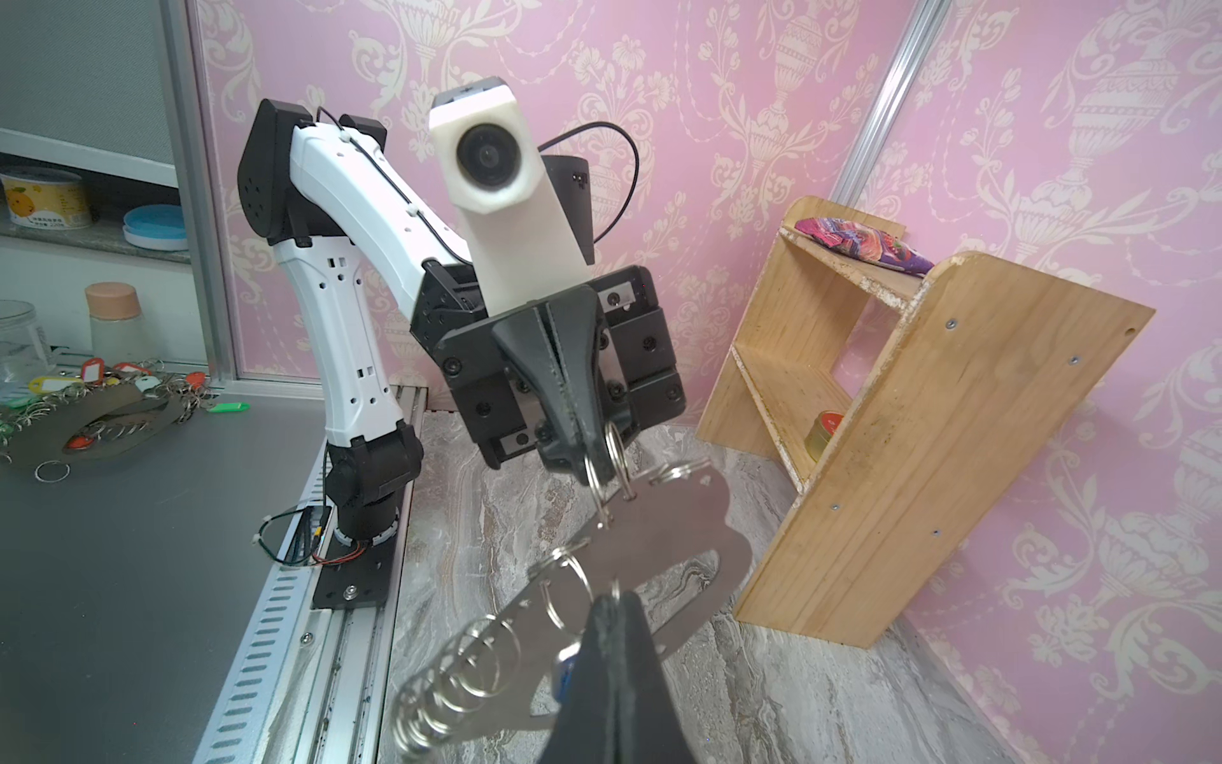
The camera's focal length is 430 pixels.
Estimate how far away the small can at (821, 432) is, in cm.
54.2
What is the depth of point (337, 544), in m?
0.502
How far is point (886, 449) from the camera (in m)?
0.446
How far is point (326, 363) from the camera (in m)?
0.429
